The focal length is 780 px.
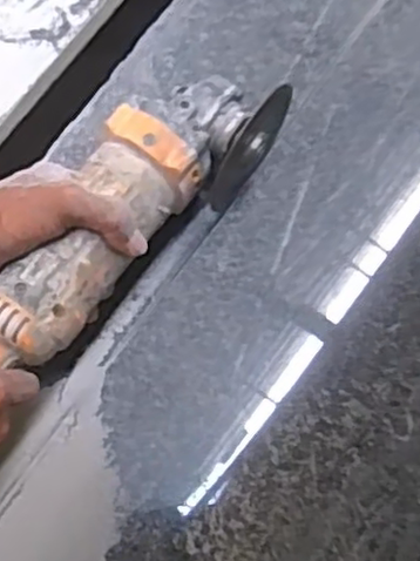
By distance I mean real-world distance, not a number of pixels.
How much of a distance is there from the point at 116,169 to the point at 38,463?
212 mm

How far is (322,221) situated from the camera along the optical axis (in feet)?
1.98

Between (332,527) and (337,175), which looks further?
(337,175)

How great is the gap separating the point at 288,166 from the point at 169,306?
0.14m

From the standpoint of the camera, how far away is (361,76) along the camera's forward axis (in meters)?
0.64

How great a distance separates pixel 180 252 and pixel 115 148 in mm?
101

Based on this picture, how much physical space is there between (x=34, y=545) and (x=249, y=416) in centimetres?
17.6

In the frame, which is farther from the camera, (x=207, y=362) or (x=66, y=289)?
(x=207, y=362)

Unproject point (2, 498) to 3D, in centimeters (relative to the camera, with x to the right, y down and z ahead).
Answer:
(-14.6, 15.4, 54.1)

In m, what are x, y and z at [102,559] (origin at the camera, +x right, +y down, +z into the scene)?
(-0.075, 0.194, 0.529)

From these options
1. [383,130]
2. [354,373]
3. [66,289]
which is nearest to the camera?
[66,289]

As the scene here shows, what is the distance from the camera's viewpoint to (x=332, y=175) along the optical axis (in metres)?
0.62

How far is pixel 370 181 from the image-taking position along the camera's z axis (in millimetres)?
612

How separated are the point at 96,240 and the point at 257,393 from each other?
16.2cm

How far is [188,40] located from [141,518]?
1.228ft

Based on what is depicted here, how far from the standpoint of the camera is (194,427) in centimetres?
55.5

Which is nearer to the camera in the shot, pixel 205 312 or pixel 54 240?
pixel 54 240

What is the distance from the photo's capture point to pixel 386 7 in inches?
25.72

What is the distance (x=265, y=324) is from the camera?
57.8 cm

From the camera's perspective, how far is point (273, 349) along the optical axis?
572 mm

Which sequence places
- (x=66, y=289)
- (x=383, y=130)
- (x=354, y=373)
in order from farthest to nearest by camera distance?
1. (x=383, y=130)
2. (x=354, y=373)
3. (x=66, y=289)

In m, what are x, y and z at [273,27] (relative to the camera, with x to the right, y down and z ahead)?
(0.051, -0.201, 0.650)

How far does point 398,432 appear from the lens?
0.55 metres
